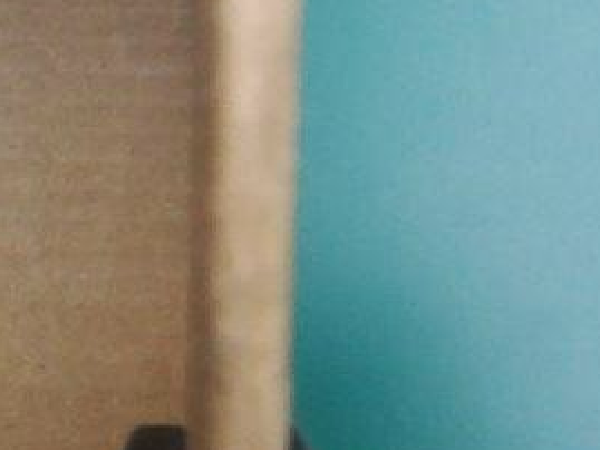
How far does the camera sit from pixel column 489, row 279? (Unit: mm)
~304 mm
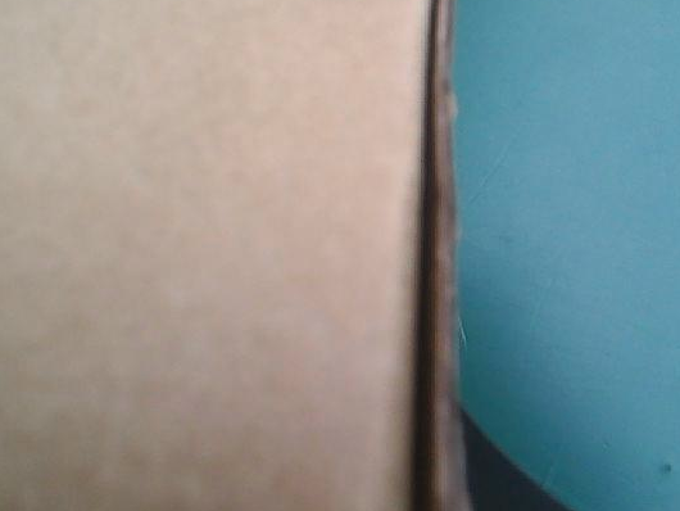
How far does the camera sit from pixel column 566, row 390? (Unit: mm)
~205 mm
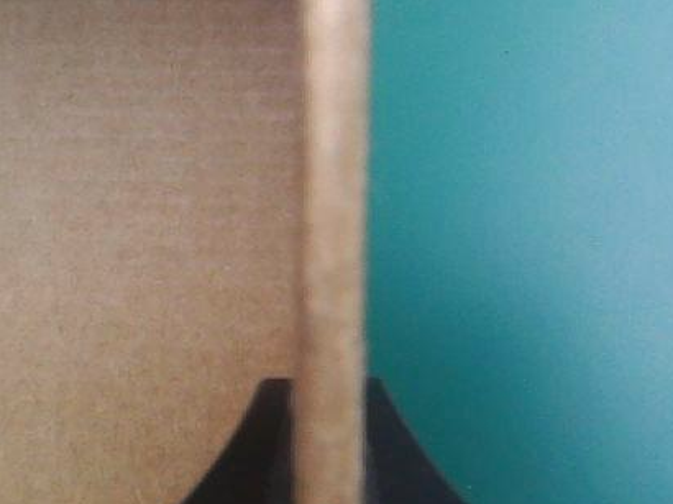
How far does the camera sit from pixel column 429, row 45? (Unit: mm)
~319 mm
